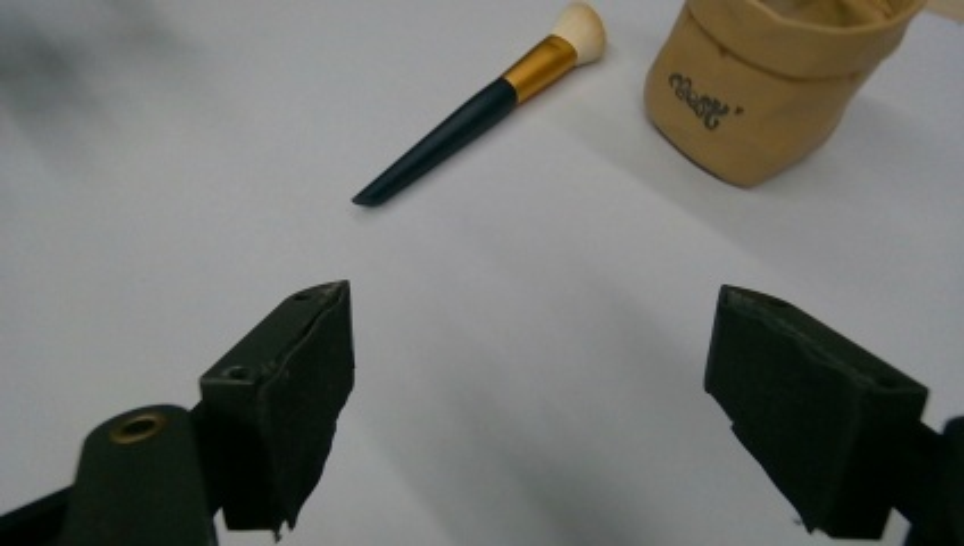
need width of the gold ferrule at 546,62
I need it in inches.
0.8 inches
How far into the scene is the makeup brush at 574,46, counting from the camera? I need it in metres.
0.265 metres
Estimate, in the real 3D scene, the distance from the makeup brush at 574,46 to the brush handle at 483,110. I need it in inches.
2.7 inches
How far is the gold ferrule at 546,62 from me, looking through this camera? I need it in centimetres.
26.0 centimetres
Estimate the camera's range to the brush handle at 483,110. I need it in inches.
9.6 inches
